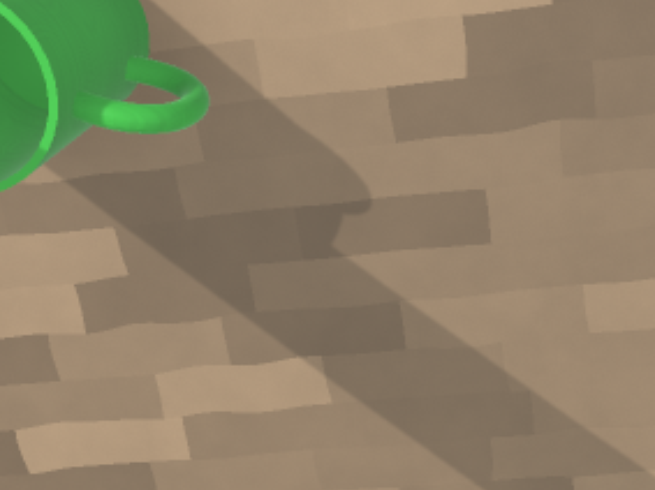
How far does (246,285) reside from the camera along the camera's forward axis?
0.43m

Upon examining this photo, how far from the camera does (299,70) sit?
38.9 cm

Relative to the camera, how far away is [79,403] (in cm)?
46.6

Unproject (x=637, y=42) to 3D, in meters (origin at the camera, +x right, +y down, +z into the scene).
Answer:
(0.120, -0.078, 0.367)

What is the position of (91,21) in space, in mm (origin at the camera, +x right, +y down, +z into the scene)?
(-81, -77, 340)

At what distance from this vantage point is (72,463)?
0.48m

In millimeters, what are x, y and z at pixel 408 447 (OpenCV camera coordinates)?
(38, 92, 453)

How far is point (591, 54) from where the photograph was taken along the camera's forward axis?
371 millimetres

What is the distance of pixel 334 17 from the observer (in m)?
0.38

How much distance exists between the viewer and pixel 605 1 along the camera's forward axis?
363 millimetres

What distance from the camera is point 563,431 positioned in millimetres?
439

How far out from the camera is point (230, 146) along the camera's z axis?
40.6 cm
